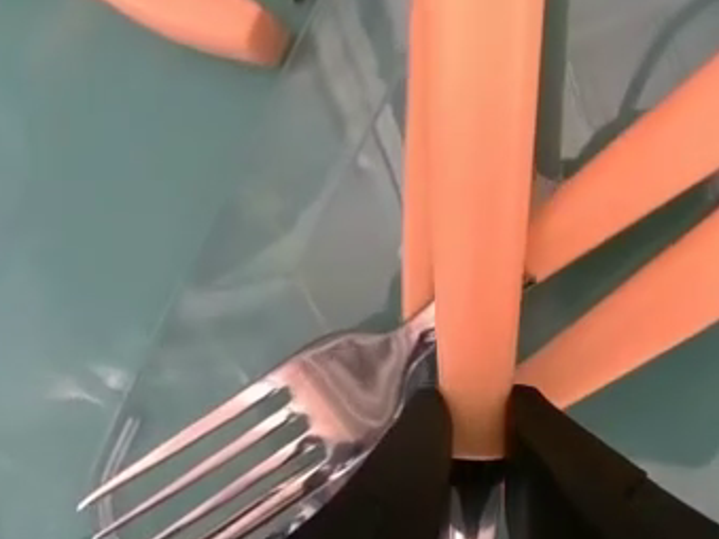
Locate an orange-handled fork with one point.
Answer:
(478,143)

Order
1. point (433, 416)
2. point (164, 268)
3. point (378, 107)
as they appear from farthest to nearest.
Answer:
point (164, 268) → point (378, 107) → point (433, 416)

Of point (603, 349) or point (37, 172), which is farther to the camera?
point (37, 172)

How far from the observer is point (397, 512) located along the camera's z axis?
6.5cm

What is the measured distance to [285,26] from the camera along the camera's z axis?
0.479 feet

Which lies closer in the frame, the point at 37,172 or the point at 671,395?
the point at 671,395

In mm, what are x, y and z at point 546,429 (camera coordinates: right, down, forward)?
(24, 21, 86)

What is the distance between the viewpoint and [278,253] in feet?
0.497

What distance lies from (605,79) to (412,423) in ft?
0.248

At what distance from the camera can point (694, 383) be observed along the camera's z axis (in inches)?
4.91

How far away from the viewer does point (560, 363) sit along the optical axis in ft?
0.384

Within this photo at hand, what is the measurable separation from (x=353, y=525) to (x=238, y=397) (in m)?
0.098

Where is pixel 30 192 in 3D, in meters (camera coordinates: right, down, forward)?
(-0.080, -0.019, 0.174)

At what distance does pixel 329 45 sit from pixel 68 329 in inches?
3.70

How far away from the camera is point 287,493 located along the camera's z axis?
152 millimetres

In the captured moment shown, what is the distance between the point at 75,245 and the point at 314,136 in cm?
6.7

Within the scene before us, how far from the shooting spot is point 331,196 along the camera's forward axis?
0.146m

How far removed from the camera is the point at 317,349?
148 millimetres
